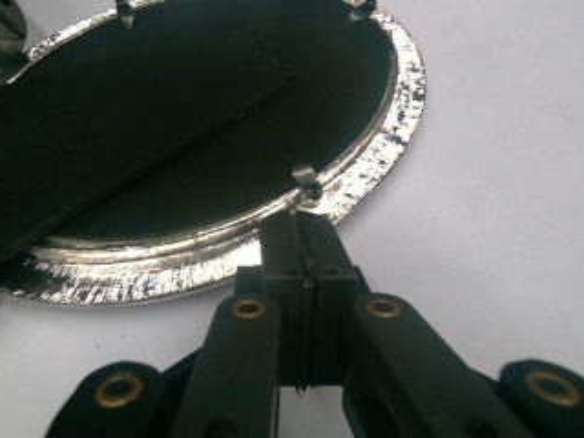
Query: Would you say point (298, 177) or point (418, 323) is farther from the camera?
Result: Given point (298, 177) and point (418, 323), the farther one from the lens is point (298, 177).
Query: What's the z-distance of point (48, 86) from the camera?
Result: The distance from the camera to point (48, 86) is 11 cm.
Query: Where along the depth axis is point (367, 219), counting from the camera?
Result: From the lens, point (367, 219) is about 13 cm away.
Query: Compute the depth of point (112, 110) in camera coordinates.
Result: Point (112, 110) is at a depth of 10 cm.
Query: I want to know how far point (418, 323) is from point (48, 86).
Result: Between point (418, 323) and point (48, 86), the distance is 11 cm.
Query: i need the depth for point (241, 130)
Result: The camera is separated from point (241, 130) by 11 cm.
Query: Please tell me the depth of point (0, 31) as seen from the camera.
Result: From where the picture was taken, point (0, 31) is about 13 cm away.
